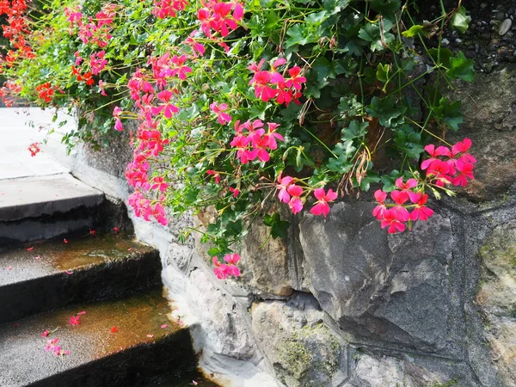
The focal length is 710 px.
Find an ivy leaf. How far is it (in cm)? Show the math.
Position in the image: (384, 110)
Edge pixels: (369, 105), (400, 115)
Apparent size = √((400 - 369)² + (115 - 105)²) = 33 px
True size ≈ 5.3 cm
Distance from the camera = focal length × true size / apparent size = 710 × 5.3 / 33 = 114.0 cm
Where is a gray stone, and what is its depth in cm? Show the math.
Position in the image: (382, 276)
Edge pixels: (301, 224), (452, 322)
Apparent size = √((452 - 301)² + (322 - 224)²) = 180 px
True size ≈ 32.0 cm
Distance from the camera = focal length × true size / apparent size = 710 × 32.0 / 180 = 126.2 cm
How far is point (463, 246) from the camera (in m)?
1.190
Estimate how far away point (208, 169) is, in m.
1.406
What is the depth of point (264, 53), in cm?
126.7
